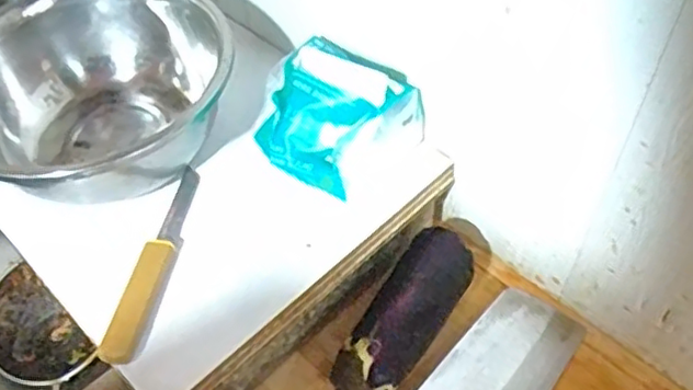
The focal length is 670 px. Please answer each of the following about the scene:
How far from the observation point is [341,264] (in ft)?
1.682

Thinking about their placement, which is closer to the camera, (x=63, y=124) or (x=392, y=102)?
(x=392, y=102)

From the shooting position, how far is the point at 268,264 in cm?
51.1

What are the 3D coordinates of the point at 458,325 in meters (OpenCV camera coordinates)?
(0.092, 0.107, 0.551)

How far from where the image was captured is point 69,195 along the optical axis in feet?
1.717

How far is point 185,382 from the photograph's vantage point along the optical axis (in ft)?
1.482

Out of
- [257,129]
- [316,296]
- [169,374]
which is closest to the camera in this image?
[169,374]

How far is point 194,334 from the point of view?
0.475 meters

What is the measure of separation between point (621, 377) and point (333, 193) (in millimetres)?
261

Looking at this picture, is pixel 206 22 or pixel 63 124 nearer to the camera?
pixel 206 22

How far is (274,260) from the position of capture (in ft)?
1.682

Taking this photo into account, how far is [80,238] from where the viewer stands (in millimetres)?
668

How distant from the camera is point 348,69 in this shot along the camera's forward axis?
52.8cm

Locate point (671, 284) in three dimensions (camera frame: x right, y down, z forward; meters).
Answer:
(0.221, 0.061, 0.460)

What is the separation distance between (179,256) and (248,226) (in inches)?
2.29

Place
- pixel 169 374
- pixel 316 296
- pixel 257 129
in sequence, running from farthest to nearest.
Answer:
pixel 257 129, pixel 316 296, pixel 169 374

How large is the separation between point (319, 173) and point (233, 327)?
0.134 meters

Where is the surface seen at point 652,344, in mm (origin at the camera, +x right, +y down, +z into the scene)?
(232, 113, 510)

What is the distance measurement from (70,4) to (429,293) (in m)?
0.405

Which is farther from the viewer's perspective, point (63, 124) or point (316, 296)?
point (63, 124)

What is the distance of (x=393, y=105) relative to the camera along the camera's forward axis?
0.522 meters

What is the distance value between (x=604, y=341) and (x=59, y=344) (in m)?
0.604

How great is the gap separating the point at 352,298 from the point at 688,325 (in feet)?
0.833
